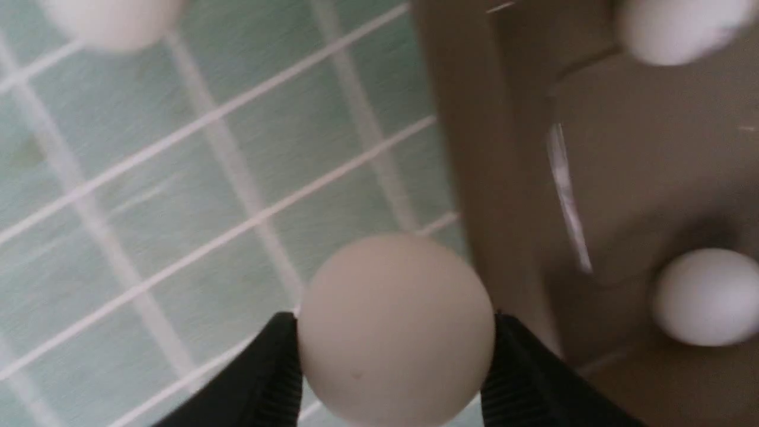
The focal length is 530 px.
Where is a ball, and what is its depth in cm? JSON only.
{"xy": [396, 322], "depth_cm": 9.8}
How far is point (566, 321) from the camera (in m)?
0.21
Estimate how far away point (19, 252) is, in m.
0.17
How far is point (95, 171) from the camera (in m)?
0.17
